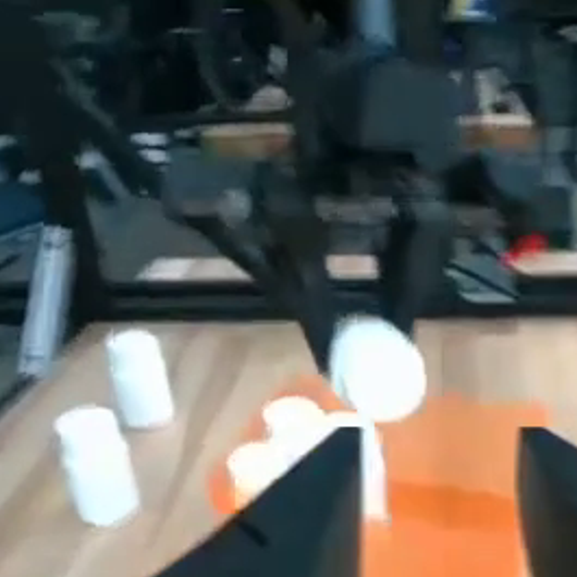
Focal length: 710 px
Seen from the camera, the white cap at x=375, y=355 lies at a depth of 310 millimetres.
The span of the white cap at x=375, y=355 from edge to edge is 43 millimetres.
The orange basket at x=443, y=554 is at a depth of 364 millimetres.
